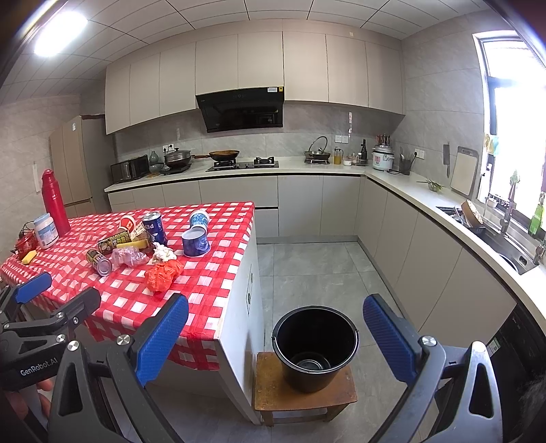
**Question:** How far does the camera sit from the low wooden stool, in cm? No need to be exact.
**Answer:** 56 cm.

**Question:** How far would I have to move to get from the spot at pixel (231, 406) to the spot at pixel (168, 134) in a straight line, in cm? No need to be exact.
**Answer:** 284 cm.

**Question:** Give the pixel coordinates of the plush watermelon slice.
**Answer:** Not in frame.

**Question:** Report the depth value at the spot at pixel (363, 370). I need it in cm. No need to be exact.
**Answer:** 100 cm.

